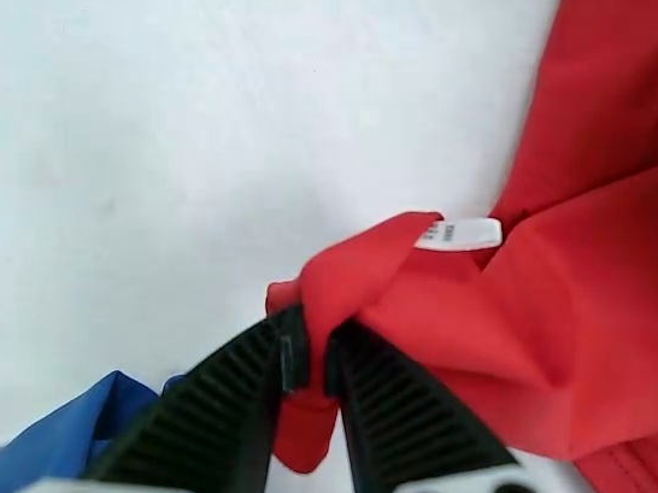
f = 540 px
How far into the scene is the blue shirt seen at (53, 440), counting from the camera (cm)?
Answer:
19.8 cm.
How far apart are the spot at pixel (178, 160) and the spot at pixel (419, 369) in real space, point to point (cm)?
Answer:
15.9 cm.
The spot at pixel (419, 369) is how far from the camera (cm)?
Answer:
10.9 cm.
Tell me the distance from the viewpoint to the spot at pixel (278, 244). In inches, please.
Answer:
8.6 in.
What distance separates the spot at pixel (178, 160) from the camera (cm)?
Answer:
23.1 cm.
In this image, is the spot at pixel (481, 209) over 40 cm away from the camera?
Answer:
No.
